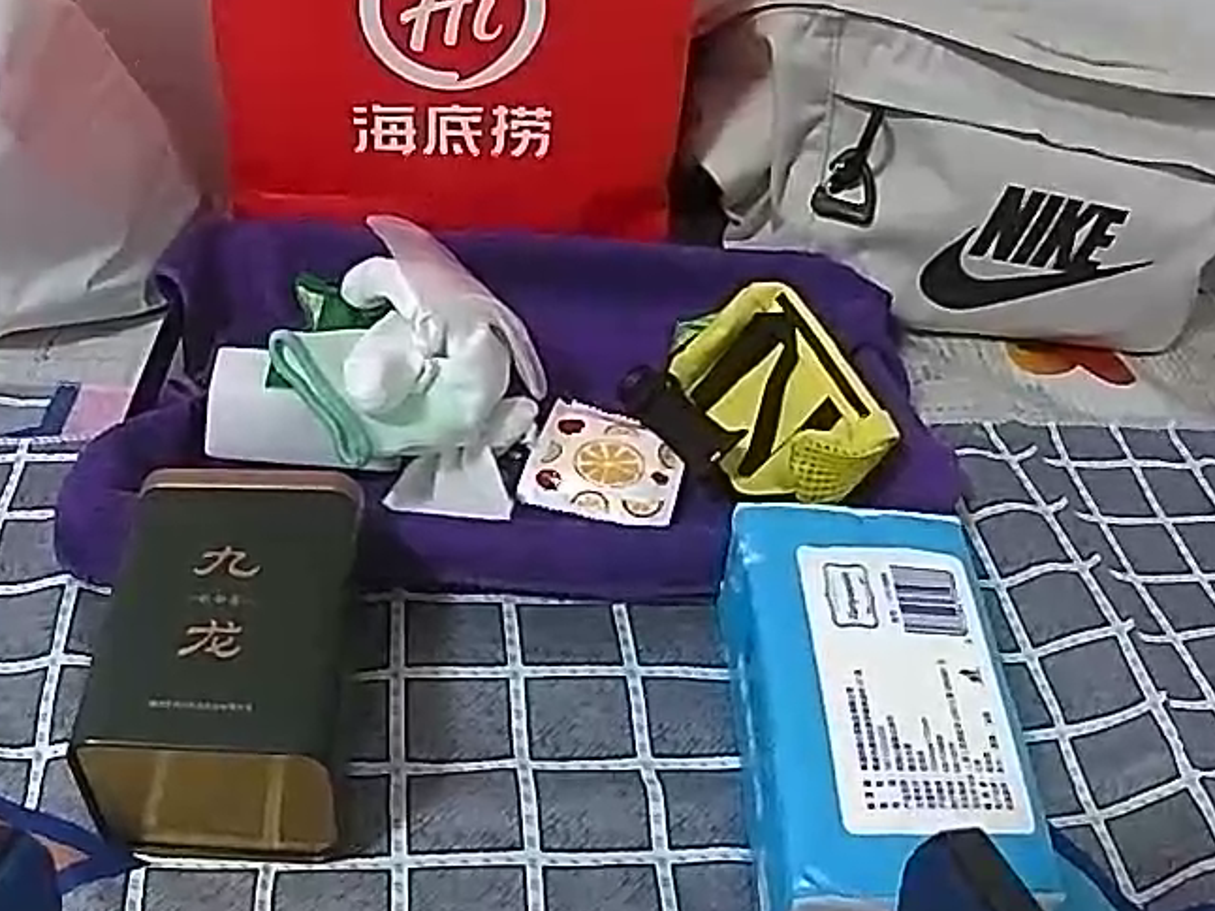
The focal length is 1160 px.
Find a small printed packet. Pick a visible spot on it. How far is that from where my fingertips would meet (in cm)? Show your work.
Where the fingertips would meet: at (478, 829), depth ≈ 13.1 cm
Small printed packet: at (604, 467), depth ≈ 48.2 cm
Forward = object depth - fingertip depth = 48.2 - 13.1 = 35.1 cm
Right of the fingertips ≈ 5.2 cm
Down from the fingertips ≈ -6.0 cm
Distance = √(forward² + right² + down²) = √(35.1² + 5.2² + (-6.0)²) = 36.0 cm
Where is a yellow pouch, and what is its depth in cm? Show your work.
Pixel: (773, 398)
Opposite edges: (695, 472), (843, 350)
Span in the image = √((843 - 695)² + (472 - 350)²) = 192 px
Real span ≈ 8.2 cm
Depth = focal length · real span / span in the image = 1160 · 8.2 / 192 = 49.5 cm
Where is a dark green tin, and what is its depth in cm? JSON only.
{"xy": [228, 661], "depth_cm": 33.9}
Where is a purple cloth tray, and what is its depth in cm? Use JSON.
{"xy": [499, 554], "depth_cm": 42.6}
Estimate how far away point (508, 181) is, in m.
0.557
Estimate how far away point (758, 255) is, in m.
0.572
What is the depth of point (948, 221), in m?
0.547
